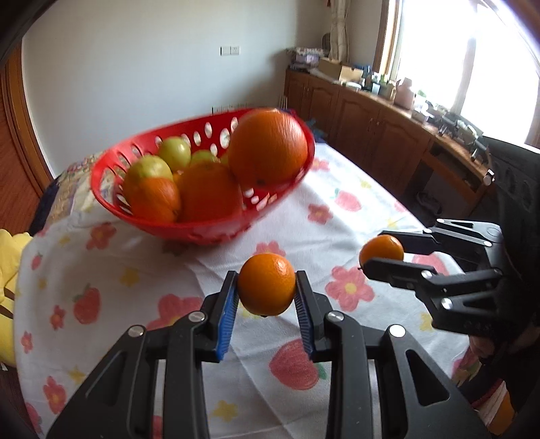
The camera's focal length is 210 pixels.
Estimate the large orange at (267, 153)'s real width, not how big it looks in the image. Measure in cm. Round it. 7
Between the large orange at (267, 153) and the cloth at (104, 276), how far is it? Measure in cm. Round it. 23
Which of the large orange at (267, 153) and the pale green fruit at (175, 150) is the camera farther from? pale green fruit
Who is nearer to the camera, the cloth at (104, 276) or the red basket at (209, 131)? cloth
